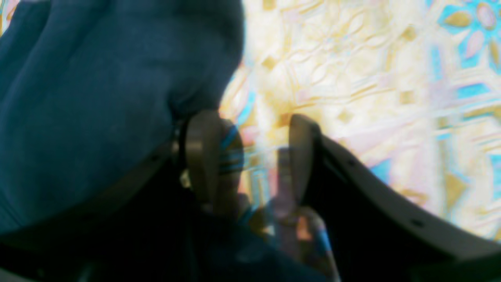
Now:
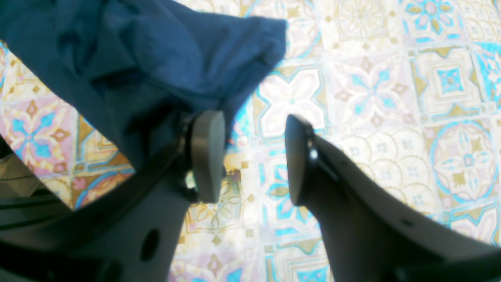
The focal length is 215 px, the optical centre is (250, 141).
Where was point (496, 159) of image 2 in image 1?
out of view
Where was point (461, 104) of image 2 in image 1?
out of view
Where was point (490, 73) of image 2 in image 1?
out of view
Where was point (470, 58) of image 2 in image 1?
out of view
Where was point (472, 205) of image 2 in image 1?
out of view
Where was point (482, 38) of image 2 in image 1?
out of view
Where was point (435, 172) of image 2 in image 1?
out of view
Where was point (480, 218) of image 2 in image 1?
out of view
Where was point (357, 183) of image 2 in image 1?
on the gripper
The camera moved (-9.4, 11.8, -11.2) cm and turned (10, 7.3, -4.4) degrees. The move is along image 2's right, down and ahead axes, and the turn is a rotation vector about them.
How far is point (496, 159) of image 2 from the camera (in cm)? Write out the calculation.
Match in image 1: out of view, so can't triangulate
Estimated depth ≈ 22.6 cm
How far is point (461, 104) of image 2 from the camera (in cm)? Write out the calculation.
Match in image 1: out of view, so can't triangulate
Estimated depth ≈ 23.3 cm
